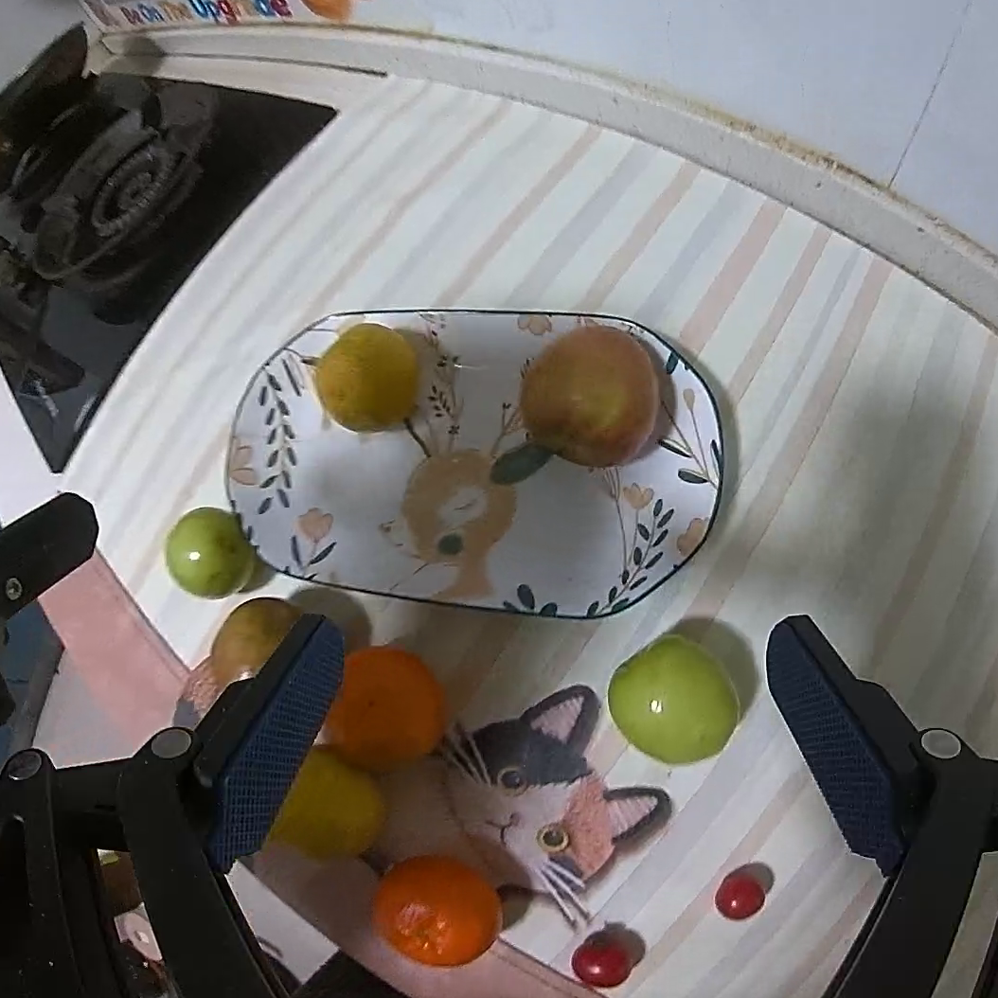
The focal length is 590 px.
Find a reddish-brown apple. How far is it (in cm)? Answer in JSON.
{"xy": [592, 394], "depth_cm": 25.8}
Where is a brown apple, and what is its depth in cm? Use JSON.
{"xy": [251, 637], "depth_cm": 25.4}
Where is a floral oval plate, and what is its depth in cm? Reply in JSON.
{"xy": [330, 537], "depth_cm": 31.2}
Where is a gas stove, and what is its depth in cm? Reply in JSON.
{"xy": [113, 188], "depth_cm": 43.3}
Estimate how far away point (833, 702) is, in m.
0.081
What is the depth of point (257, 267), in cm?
39.3
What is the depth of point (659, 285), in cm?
34.5
